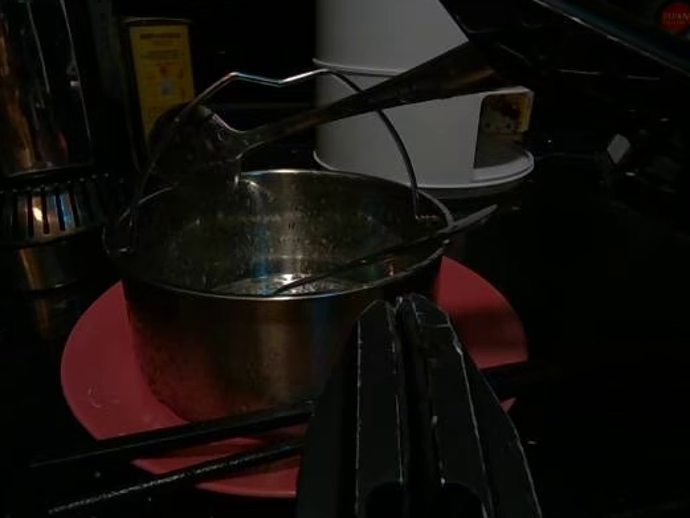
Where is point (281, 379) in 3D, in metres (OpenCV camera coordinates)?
(-0.022, 0.042, 0.191)

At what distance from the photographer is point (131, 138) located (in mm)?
467

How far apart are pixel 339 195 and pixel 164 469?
0.145 metres

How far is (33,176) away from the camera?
39.6 centimetres

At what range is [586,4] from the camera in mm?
135

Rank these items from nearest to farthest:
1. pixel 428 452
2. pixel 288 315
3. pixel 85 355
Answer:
pixel 428 452, pixel 288 315, pixel 85 355

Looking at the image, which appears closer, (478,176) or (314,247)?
(314,247)

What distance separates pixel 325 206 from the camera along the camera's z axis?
0.886 ft

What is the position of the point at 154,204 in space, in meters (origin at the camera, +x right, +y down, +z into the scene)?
(-0.089, -0.025, 0.252)

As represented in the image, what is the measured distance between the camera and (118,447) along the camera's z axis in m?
0.183

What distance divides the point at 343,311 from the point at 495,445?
0.104 m

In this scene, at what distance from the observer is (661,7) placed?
2.049 feet

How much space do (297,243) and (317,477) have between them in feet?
0.696

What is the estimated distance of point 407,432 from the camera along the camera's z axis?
73 mm

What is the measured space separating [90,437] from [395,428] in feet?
0.575

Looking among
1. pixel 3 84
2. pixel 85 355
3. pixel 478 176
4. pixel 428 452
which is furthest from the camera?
pixel 478 176

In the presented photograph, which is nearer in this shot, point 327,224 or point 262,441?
point 262,441

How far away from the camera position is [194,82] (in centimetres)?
53.6

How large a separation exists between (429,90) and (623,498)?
15.6 centimetres

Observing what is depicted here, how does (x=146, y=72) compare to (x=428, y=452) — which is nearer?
(x=428, y=452)

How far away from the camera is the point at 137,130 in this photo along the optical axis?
502 millimetres

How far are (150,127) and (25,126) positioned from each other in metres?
0.138

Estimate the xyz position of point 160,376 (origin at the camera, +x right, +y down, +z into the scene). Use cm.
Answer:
(-7.2, 4.6, 21.2)
